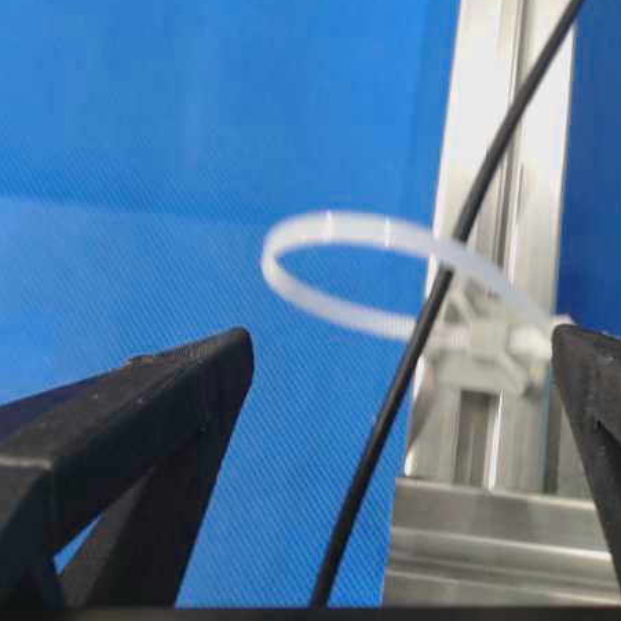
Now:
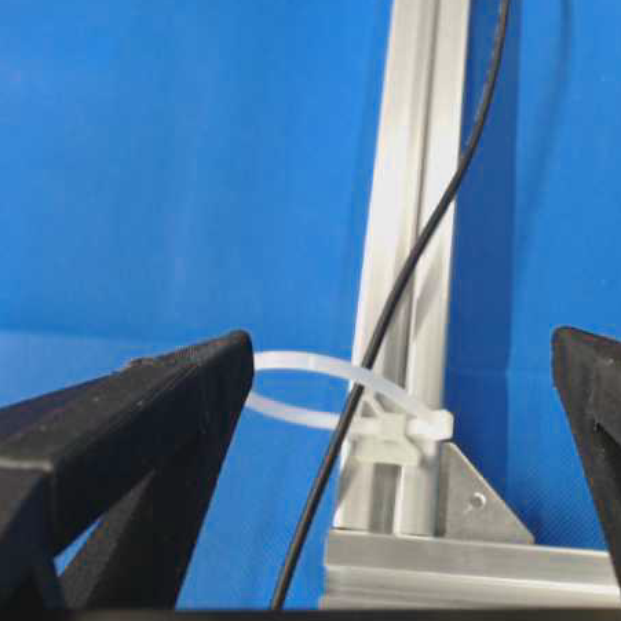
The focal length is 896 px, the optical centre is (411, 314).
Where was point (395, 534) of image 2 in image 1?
[487, 489]
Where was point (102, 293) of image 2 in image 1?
[97, 148]
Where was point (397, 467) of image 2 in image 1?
[491, 396]
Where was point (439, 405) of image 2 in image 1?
[553, 306]
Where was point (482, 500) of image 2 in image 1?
hidden
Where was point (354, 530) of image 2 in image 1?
[430, 481]
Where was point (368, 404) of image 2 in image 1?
[455, 304]
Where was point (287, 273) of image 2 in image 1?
[340, 130]
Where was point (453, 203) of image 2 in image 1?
[572, 38]
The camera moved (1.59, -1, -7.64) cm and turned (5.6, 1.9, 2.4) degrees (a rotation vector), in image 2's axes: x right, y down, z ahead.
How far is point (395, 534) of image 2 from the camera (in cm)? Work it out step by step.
Same point in image 1: (487, 489)
Lens distortion: small
Corrected for the turn = (487, 489) rotated by (-5.6, -1.9, -2.4) degrees = (468, 579)
Parallax in x = 468 - 395 = 73 px
Pixels from centre = 468 - 411 = 57 px
Depth = (focal length * move right - pixels from centre * move ahead) / parallax = (896 * 1.59 - 57 * (-7.64)) / 73 = (1424.64 - (-435.48)) / 73 = 1860.12 / 73 = 25.5 cm
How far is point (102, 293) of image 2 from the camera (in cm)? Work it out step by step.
Same point in image 1: (97, 148)
Lens distortion: small
Corrected for the turn = (97, 148) rotated by (-5.6, -1.9, -2.4) degrees = (63, 250)
Parallax in y = 250 - 293 = -43 px
Pixels from centre = 250 - 314 = -64 px
Depth = (focal length * move down - pixels from centre * move ahead) / parallax = (896 * (-1) - (-64) * (-7.64)) / (-43) = (-896 - 488.96) / (-43) = -1384.96 / (-43) = 32.2 cm
